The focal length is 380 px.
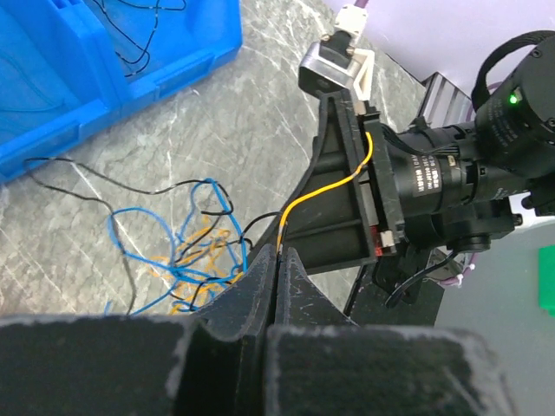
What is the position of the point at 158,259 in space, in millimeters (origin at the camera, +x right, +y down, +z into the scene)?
(-118, 51, 378)

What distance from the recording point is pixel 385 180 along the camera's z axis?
217 millimetres

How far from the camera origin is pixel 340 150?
21.8 centimetres

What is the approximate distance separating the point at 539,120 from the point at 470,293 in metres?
0.42

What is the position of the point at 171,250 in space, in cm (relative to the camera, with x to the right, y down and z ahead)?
(-10.7, 4.3, 38.6)

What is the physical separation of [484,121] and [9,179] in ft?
1.20

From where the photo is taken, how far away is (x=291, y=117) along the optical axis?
1.587 ft

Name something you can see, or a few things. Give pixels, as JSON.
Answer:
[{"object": "yellow strand", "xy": [312, 195]}]

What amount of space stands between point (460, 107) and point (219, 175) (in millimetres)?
446

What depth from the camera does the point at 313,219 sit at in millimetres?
218

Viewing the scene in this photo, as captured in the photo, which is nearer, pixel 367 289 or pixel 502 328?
pixel 367 289

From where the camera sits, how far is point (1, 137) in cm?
35.1

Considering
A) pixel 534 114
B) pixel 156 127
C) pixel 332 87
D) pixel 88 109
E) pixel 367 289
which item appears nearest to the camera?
pixel 534 114

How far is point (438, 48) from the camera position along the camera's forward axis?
586 millimetres

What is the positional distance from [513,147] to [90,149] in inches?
14.36

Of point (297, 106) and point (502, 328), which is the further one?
point (502, 328)

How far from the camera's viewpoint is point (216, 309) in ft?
0.28

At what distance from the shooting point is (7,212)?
34.1 cm
